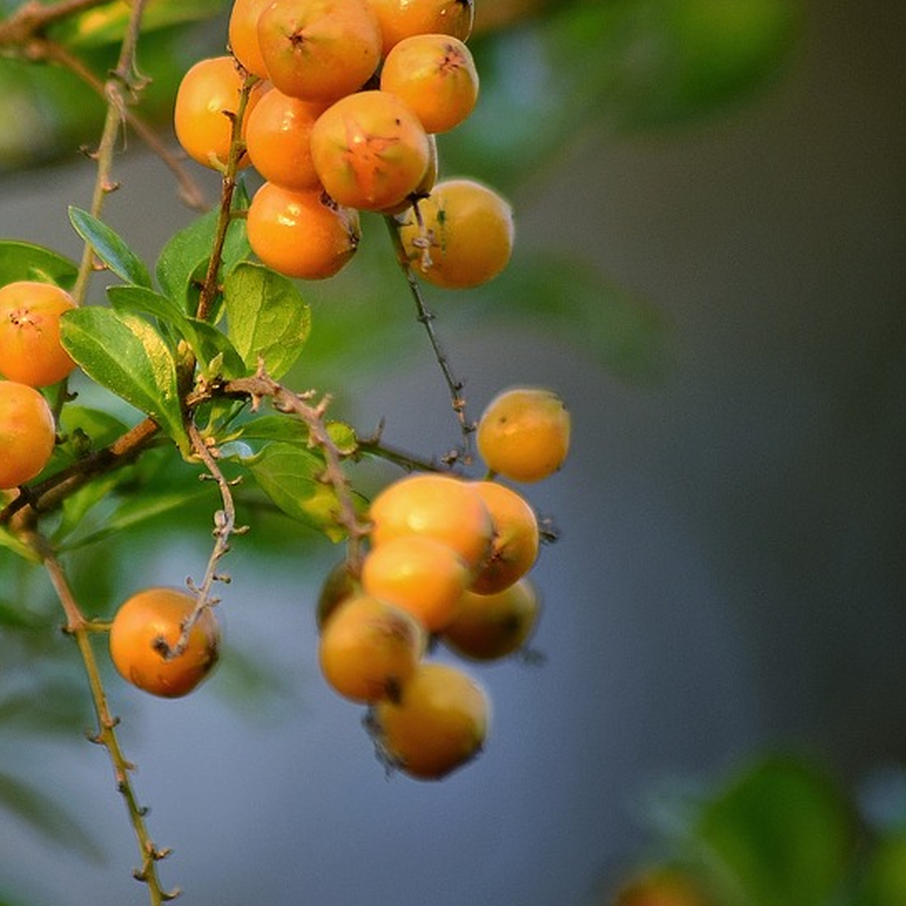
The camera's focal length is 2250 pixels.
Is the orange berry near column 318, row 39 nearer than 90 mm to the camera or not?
No.
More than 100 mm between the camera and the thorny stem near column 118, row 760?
Yes.
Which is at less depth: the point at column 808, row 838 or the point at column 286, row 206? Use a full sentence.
Of the point at column 808, row 838 and the point at column 286, row 206, the one in front from the camera's view is the point at column 286, row 206.
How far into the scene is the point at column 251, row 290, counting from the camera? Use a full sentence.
The point at column 251, row 290 appears at a camera distance of 208 mm.
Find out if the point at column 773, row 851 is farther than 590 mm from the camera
No.
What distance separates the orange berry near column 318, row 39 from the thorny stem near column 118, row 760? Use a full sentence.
The distance of the orange berry near column 318, row 39 from the thorny stem near column 118, row 760 is about 66 mm.
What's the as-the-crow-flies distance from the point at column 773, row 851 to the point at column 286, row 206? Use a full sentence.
From the point at column 773, row 851 to the point at column 286, row 206 it is 200 mm.
